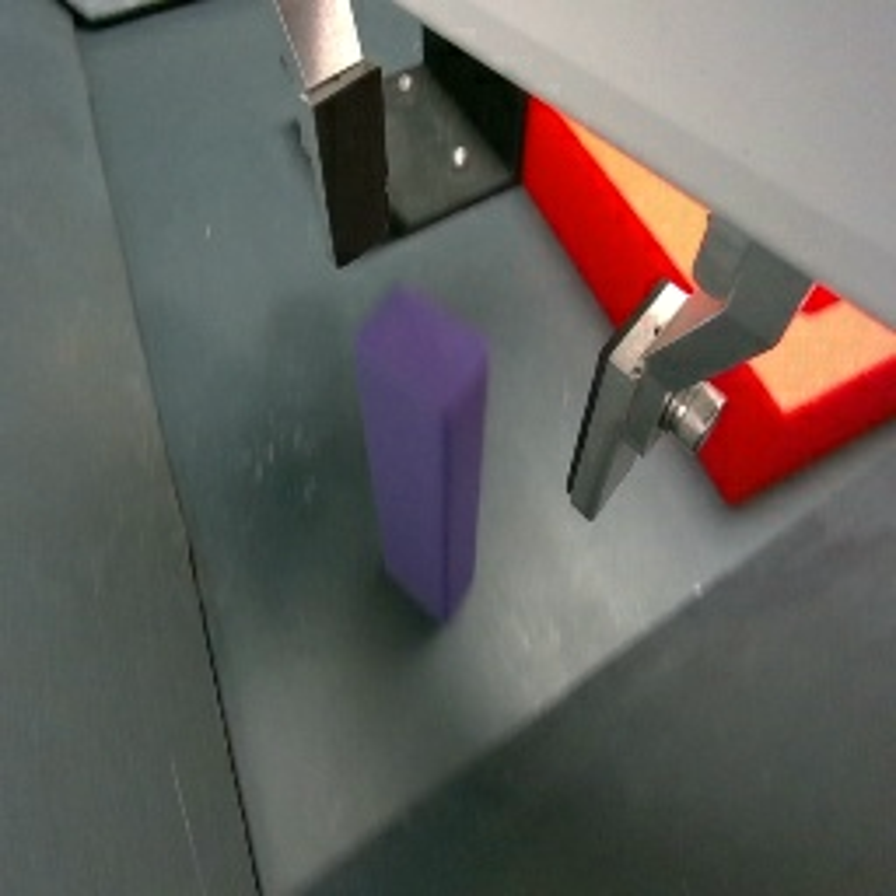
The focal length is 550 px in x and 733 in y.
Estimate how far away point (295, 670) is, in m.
0.206
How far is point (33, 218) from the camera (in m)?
0.266
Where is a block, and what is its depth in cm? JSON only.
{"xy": [421, 372], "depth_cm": 13.6}
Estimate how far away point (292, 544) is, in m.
0.229
